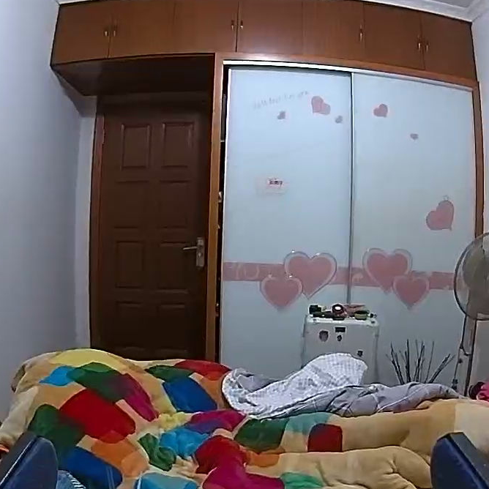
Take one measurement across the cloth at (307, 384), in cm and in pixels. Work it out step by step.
Actual size ≈ 41.1 cm
Opposite edges: (225, 399), (363, 375)
Apparent size = √((363 - 225)² + (399 - 375)²) = 140 px
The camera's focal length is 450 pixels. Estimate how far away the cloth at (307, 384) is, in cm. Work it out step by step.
Depth = focal length · actual size / apparent size = 450 · 41.1 / 140 = 132.1 cm
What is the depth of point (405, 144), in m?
2.305
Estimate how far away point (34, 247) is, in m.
2.346
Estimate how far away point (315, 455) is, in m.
0.962
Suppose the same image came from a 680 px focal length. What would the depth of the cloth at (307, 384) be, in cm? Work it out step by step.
Depth = focal length · actual size / apparent size = 680 · 41.1 / 140 = 199.6 cm
